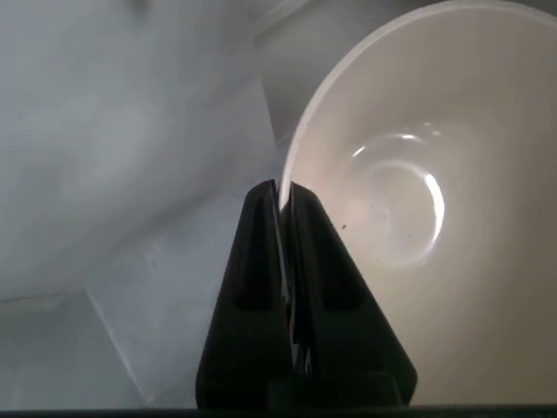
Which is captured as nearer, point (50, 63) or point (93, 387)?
point (50, 63)

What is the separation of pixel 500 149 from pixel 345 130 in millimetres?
71

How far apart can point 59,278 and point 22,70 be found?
0.360 meters

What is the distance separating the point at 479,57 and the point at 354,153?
59 mm

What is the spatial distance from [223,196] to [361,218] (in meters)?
0.509

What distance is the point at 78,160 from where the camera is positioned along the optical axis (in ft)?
0.868

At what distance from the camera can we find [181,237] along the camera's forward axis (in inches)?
25.91

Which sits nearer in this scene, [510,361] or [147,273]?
[510,361]

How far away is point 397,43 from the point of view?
133 millimetres

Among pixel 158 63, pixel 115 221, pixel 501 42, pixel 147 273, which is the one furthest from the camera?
pixel 147 273

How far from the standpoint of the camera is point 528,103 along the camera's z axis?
0.155 metres

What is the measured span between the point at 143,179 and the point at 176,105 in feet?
0.339

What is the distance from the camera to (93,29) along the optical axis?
18.1cm

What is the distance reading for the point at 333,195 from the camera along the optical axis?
0.564 ft

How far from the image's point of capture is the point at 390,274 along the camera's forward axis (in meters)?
0.181

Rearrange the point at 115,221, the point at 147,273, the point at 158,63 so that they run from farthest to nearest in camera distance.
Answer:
1. the point at 147,273
2. the point at 115,221
3. the point at 158,63

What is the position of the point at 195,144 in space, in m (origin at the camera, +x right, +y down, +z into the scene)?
(-0.082, -0.063, 0.369)

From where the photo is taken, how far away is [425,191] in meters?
0.184

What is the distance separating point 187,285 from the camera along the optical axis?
64.6 cm

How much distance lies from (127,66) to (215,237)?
1.499 feet

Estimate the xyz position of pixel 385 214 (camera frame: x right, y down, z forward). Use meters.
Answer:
(0.050, 0.002, 0.182)

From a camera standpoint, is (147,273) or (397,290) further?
(147,273)

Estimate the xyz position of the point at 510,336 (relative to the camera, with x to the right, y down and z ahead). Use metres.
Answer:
(0.095, 0.053, 0.161)
